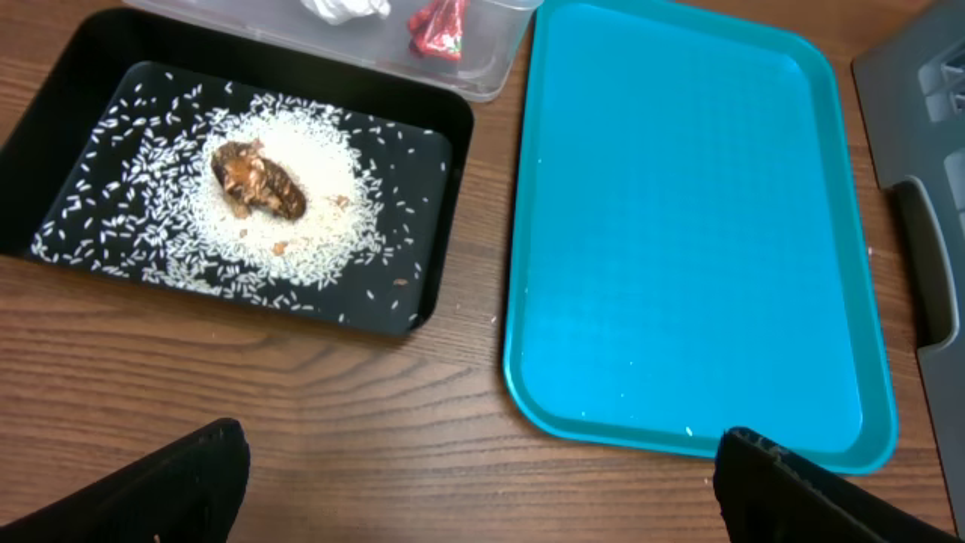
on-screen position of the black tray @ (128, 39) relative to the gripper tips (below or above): Above
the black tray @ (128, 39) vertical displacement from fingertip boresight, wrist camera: Up: 69 millimeters
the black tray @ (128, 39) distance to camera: 344 millimeters
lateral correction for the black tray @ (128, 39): Left
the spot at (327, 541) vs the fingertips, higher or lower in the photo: Lower
